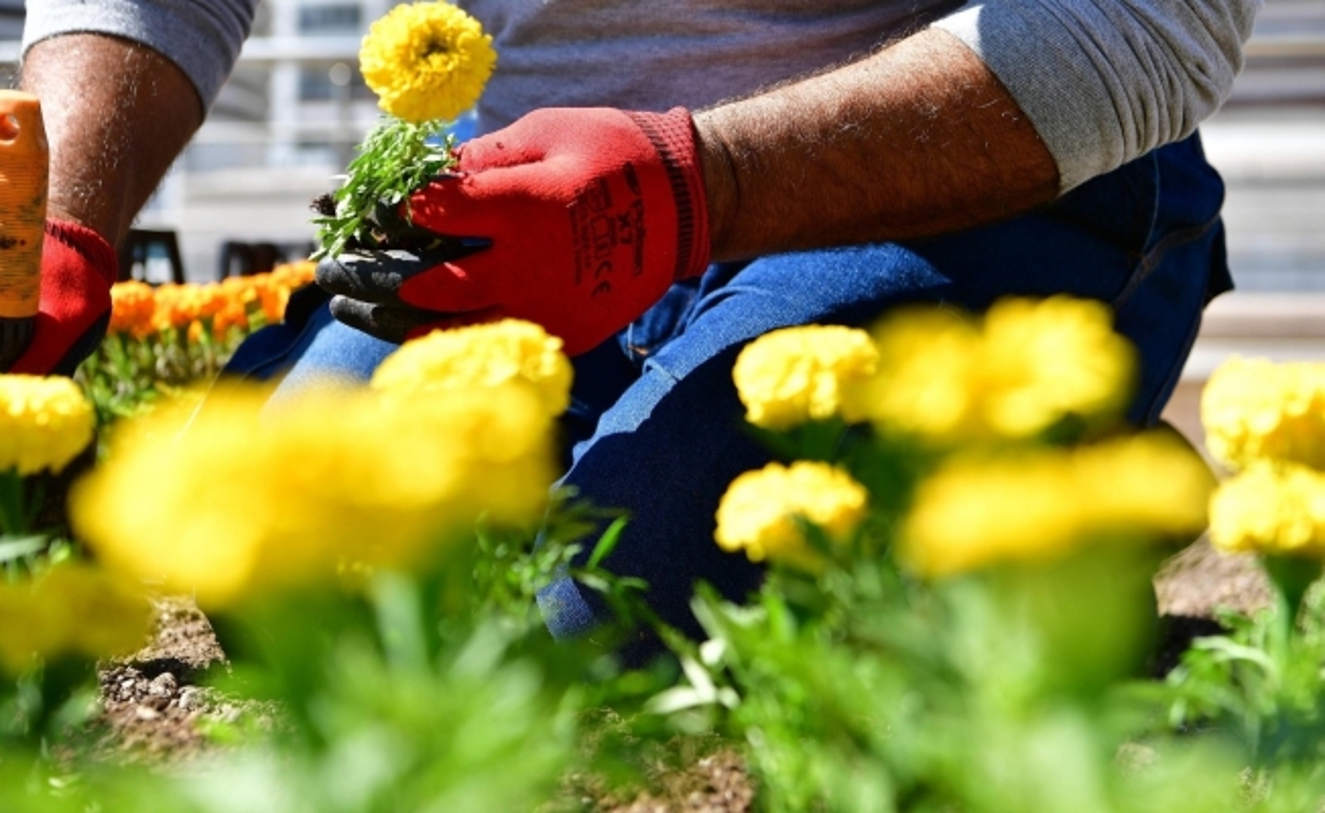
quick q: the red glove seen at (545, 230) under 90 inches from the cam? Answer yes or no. Yes.
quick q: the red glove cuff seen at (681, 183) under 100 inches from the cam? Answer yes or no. Yes.
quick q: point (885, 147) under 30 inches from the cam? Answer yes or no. No.
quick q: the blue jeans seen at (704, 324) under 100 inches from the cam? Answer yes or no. Yes.
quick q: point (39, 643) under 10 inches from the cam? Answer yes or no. No.
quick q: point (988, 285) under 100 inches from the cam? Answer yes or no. Yes.
